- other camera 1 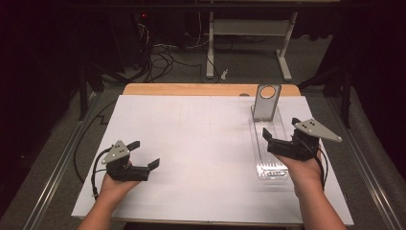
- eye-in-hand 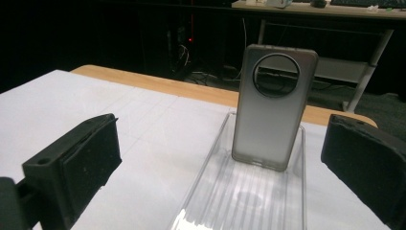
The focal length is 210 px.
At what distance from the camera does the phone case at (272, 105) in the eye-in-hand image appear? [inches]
10
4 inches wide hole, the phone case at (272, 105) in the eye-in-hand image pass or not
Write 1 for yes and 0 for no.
1
